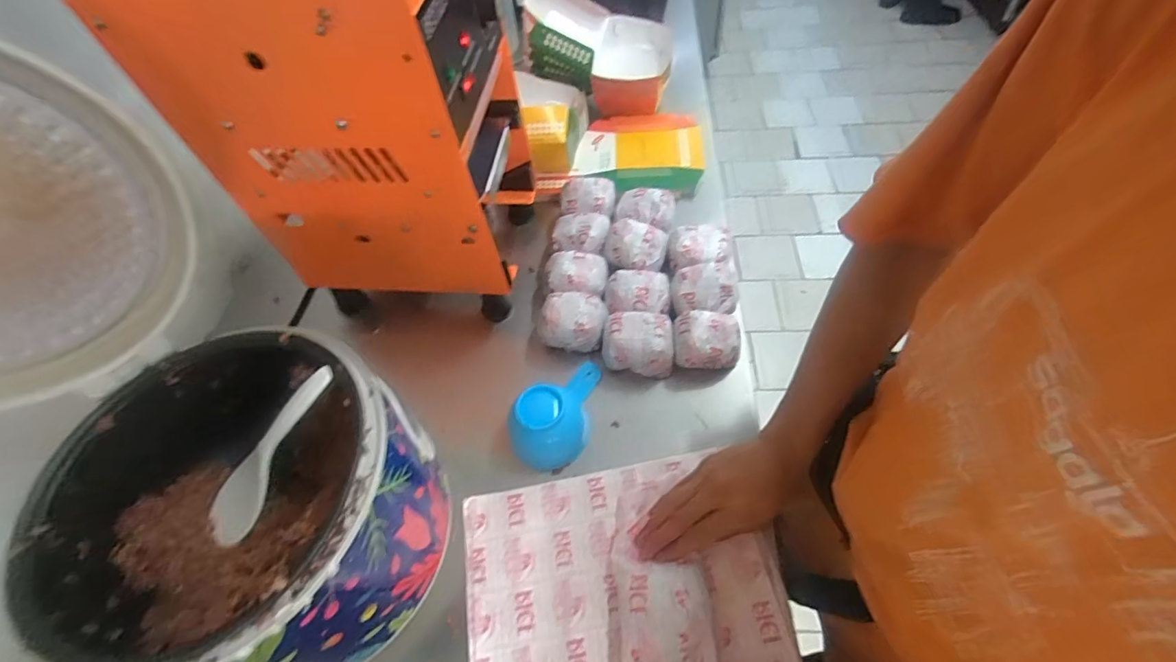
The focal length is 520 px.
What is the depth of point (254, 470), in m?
0.416
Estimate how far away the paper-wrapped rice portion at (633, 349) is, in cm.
59.9
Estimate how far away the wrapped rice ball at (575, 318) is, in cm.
62.6
